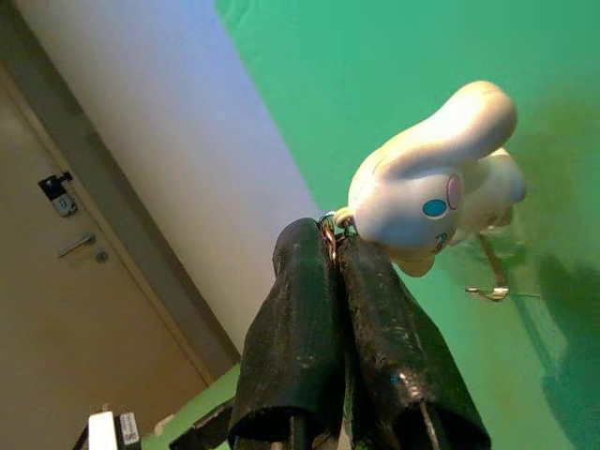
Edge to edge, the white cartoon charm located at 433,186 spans 1.5 in.
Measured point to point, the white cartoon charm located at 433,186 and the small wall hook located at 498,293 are 2.5 in apart.
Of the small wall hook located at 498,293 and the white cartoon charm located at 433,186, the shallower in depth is the white cartoon charm.
